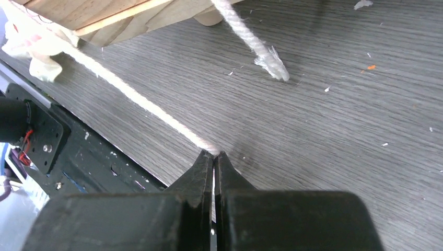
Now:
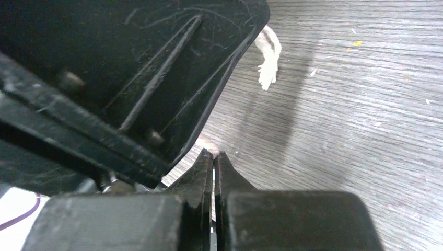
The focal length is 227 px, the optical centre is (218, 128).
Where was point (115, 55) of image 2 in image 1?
moved
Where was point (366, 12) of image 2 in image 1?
[382, 39]
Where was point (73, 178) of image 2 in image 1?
moved
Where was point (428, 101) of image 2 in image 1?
[431, 129]
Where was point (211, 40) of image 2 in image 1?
moved
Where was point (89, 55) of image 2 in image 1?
moved
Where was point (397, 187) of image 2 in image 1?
[397, 203]
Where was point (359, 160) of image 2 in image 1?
[365, 176]
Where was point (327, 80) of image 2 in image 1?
[340, 98]
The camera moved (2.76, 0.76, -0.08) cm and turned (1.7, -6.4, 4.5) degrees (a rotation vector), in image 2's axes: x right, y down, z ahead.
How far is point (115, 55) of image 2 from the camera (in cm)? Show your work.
In image 1: it moved, so can't triangulate
Depth by eye ≈ 6.7 cm
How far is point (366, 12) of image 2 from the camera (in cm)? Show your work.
In image 1: (382, 39)
Lens distortion: small
Corrected for the turn = (382, 39) rotated by (-1.7, 6.4, -4.5) degrees = (413, 24)
Shift in x = 413 − 366 = 47 px
Pixels from centre = 413 − 218 = 195 px
Depth = (focal length × move right − pixels from centre × move ahead) ÷ shift = (227 × 2.76 − 195 × (-0.08)) ÷ 47 = (626.52 − (-15.6)) ÷ 47 = 642.12 ÷ 47 = 13.7 cm
